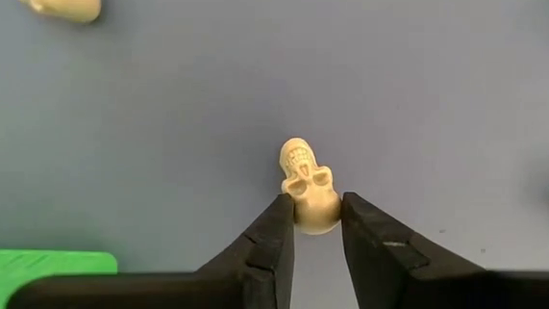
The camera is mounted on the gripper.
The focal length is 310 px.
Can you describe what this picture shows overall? Two black gripper fingers reach in from the bottom, with a small cream skull at their tips. Behind them is a plain bluish-grey surface. Part of a bright green object shows at the lower left, and part of another pale object shows at the upper left.
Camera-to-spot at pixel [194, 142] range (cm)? 11.3 cm
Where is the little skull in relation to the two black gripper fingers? Between their tips
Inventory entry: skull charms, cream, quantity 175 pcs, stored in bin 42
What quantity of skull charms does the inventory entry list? The entry lists 175 pcs.
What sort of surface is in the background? A plain, smooth bluish-grey surface
